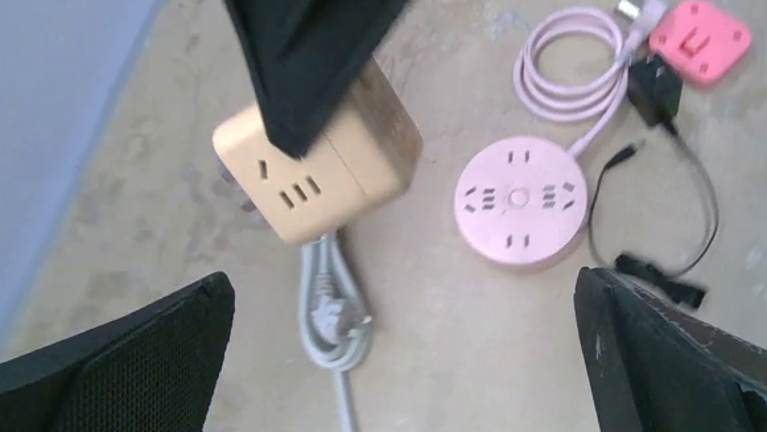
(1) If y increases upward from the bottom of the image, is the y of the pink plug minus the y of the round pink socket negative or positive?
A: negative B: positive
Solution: B
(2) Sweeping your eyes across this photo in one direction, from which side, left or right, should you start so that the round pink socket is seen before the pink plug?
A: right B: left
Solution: B
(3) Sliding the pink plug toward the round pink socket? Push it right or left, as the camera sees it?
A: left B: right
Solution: A
